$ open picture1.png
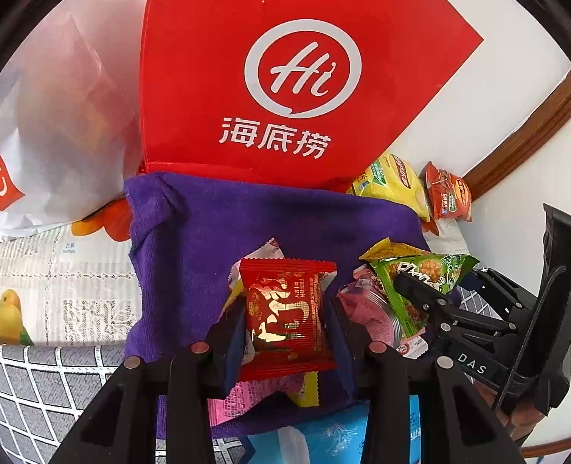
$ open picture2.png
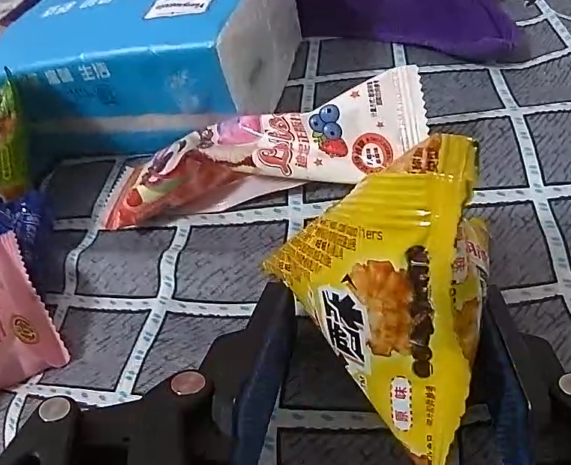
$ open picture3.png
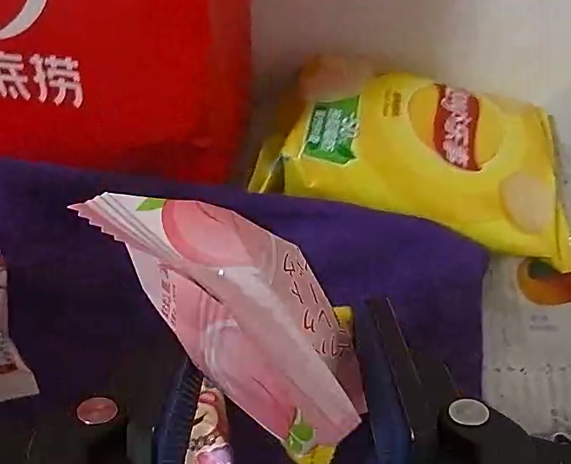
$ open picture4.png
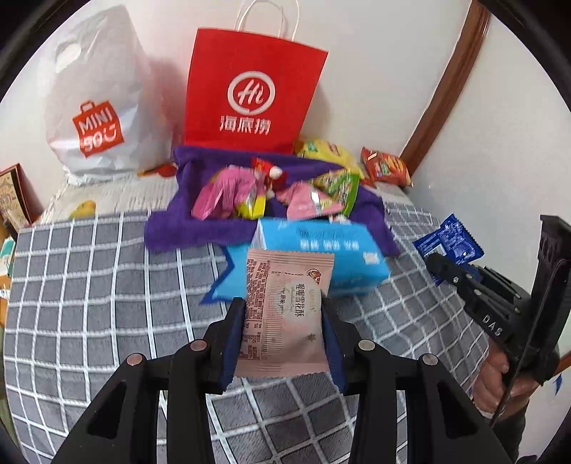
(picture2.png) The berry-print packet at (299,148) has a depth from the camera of 149 millimetres.
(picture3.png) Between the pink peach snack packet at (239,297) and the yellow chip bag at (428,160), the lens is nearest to the pink peach snack packet.
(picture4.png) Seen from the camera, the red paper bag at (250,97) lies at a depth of 320 millimetres.
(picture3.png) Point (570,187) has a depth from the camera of 336 millimetres.
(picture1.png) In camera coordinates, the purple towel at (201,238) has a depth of 207 millimetres.
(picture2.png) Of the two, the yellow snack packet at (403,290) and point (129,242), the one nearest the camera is the yellow snack packet at (403,290).
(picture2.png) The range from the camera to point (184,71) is 152 millimetres.
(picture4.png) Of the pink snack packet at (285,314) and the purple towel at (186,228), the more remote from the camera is the purple towel.
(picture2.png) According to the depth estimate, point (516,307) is 119 millimetres from the camera.
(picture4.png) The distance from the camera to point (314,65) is 285 millimetres.
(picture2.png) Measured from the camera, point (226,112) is 165 millimetres away.
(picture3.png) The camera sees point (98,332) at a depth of 242 millimetres.
